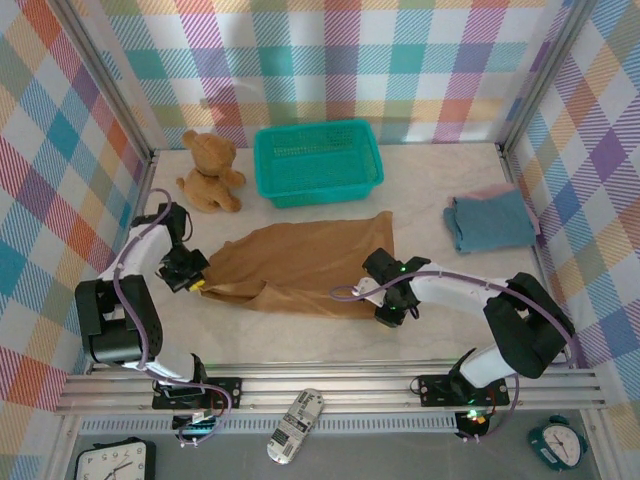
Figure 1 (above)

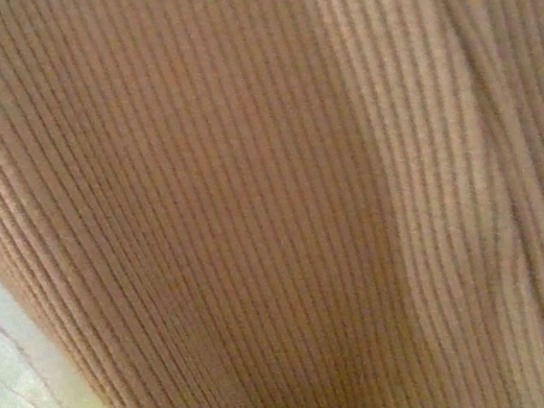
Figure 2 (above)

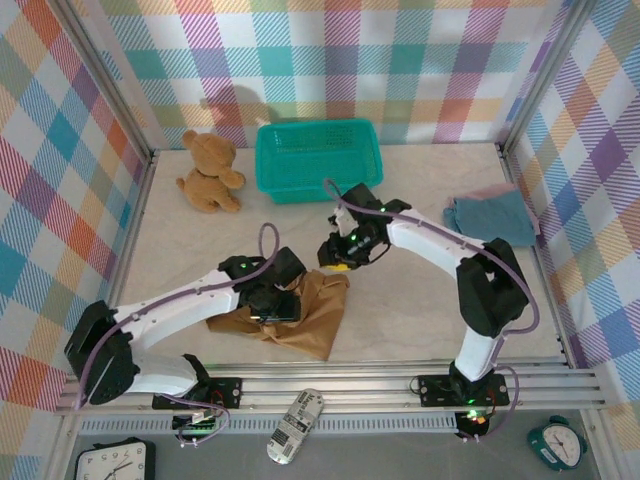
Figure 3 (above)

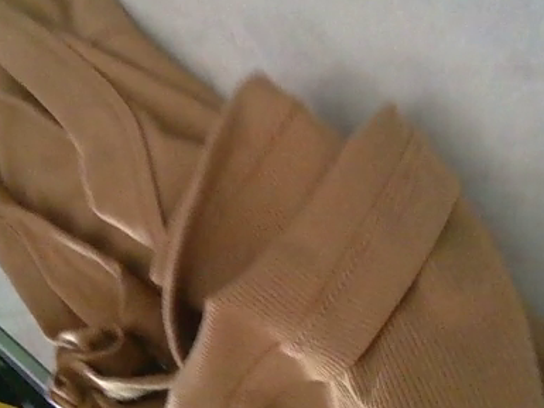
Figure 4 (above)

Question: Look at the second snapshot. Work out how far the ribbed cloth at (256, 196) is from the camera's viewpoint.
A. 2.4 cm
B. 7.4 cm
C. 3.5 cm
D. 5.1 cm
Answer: B

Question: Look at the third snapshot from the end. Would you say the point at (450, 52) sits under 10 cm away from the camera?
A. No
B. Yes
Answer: B

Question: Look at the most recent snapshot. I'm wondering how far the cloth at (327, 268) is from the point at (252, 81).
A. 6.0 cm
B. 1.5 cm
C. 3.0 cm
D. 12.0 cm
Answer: A

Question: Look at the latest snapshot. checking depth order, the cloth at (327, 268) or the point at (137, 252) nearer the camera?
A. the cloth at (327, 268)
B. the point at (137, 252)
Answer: A

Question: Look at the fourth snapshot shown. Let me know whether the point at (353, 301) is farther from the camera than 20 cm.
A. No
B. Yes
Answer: A

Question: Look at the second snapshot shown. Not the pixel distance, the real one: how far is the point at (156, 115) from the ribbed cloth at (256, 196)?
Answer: 1.7 cm.

